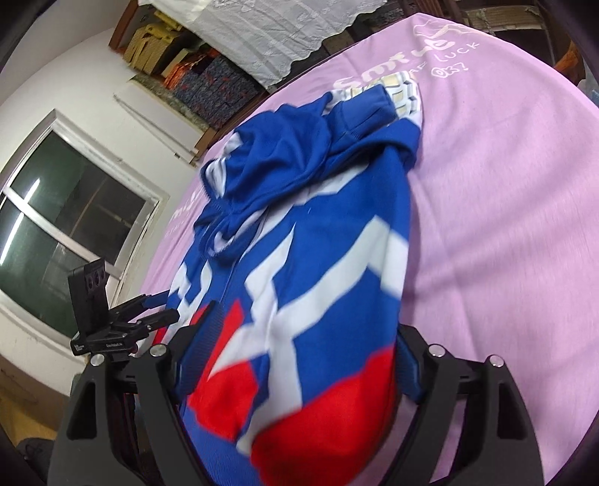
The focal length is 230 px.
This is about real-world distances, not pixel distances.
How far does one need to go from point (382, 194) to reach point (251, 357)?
13.6cm

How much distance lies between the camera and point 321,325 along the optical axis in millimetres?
124

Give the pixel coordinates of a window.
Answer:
[67, 228]

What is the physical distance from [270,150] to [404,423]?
0.25 meters

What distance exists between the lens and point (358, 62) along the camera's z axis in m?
0.34

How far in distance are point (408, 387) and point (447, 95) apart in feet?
0.81

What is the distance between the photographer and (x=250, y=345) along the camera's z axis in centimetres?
14.0

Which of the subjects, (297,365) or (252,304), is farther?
(252,304)

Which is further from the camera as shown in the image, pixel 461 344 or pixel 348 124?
pixel 348 124

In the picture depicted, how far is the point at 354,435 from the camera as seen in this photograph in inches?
2.84

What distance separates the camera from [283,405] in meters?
0.10

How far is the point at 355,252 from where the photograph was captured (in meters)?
0.13

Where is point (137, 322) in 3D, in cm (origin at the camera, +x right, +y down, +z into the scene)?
(-18.0, 8.5, 20.4)

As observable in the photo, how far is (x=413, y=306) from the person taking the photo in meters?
0.10

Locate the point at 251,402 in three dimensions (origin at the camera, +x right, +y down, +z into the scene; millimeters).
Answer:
(-28, 96, 117)

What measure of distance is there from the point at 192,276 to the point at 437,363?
0.29 metres

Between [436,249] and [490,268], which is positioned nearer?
[490,268]

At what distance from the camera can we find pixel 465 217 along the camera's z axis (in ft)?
0.35
